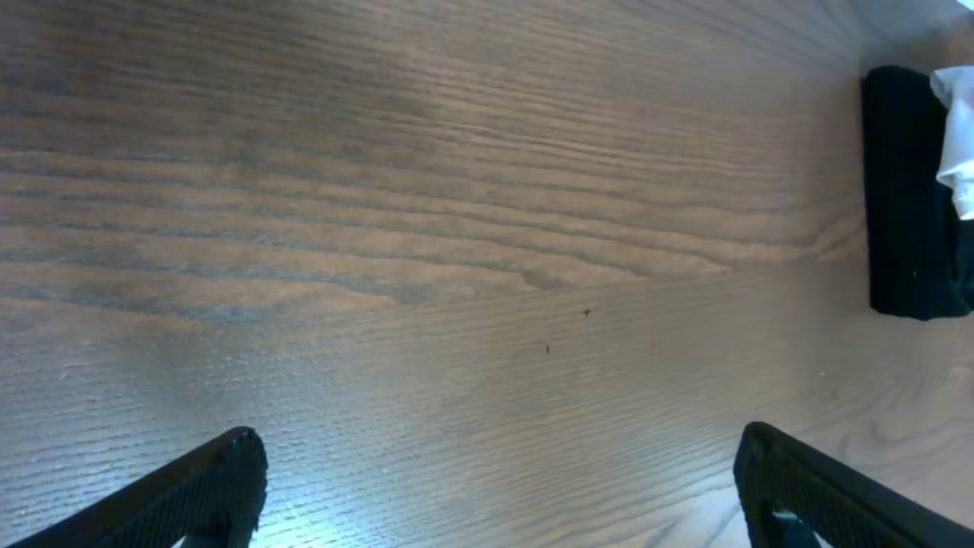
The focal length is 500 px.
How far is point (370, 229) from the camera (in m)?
0.25
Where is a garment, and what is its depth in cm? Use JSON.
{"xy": [921, 241], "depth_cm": 50.3}
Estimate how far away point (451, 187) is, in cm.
27.4
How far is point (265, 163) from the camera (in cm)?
22.5
